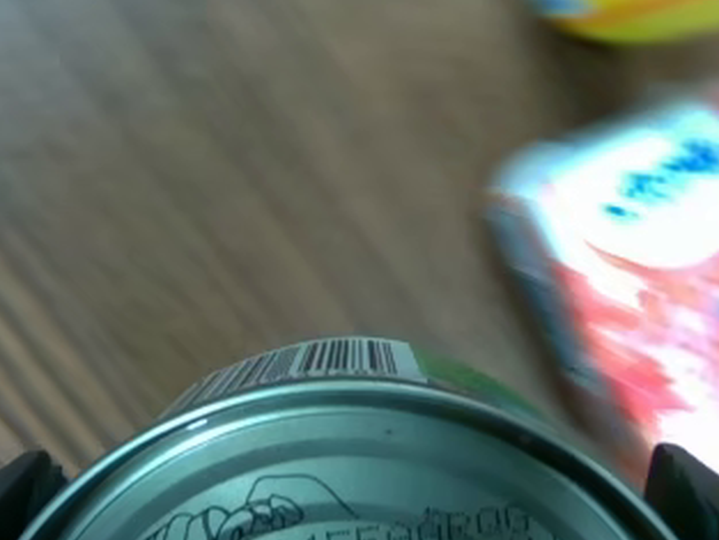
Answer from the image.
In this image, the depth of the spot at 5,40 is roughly 123 millimeters.
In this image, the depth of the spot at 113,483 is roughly 72 millimeters.
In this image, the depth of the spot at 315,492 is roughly 72 millimeters.
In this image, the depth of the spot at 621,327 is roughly 141 millimeters.
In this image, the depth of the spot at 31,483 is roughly 88 millimeters.
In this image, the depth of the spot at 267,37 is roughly 139 millimeters.
